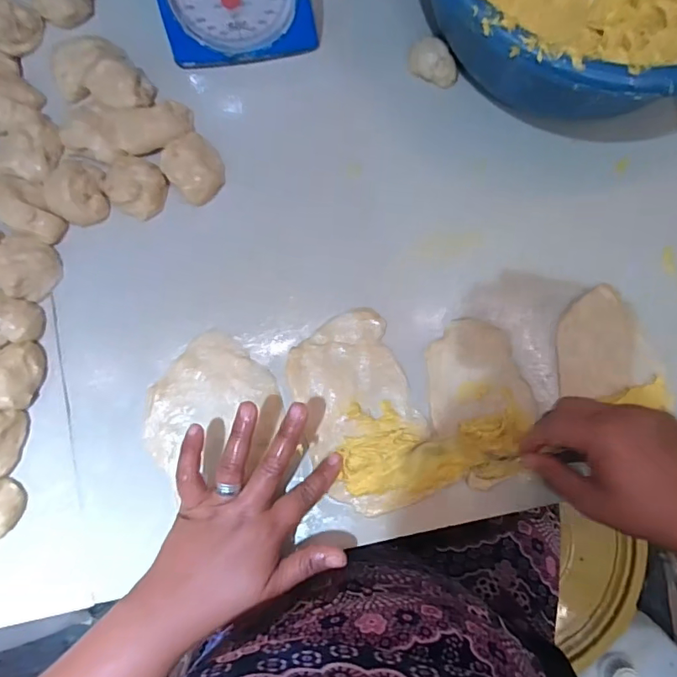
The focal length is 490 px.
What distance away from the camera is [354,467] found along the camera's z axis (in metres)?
0.38

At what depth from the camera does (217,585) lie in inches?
12.52

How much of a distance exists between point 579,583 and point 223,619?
2.165ft

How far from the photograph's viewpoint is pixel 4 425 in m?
0.38

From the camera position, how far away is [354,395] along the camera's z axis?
1.315 feet

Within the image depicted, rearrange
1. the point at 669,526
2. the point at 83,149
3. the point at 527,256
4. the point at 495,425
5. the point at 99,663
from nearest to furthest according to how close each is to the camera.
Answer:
the point at 669,526 < the point at 99,663 < the point at 495,425 < the point at 83,149 < the point at 527,256

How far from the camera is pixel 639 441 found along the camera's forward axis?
0.28 metres

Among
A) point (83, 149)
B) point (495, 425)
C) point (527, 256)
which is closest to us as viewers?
point (495, 425)

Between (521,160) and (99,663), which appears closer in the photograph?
(99,663)

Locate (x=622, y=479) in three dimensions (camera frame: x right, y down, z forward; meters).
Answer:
(0.171, 0.084, 0.274)

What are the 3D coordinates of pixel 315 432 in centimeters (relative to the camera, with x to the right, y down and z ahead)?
(-1.8, 7.8, 39.5)

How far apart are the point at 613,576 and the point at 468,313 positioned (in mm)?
610

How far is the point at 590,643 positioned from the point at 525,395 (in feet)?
1.89

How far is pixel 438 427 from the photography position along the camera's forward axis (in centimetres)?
39.0

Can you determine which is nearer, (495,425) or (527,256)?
(495,425)

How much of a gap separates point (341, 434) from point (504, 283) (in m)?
0.19

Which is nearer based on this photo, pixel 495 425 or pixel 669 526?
pixel 669 526

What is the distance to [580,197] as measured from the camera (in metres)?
0.46

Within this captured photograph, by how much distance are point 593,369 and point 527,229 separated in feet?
0.51

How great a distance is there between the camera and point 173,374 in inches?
15.94

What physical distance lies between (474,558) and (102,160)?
1.709 ft

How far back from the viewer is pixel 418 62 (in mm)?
451

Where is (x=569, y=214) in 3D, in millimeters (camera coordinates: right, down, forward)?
(220, -116, 461)
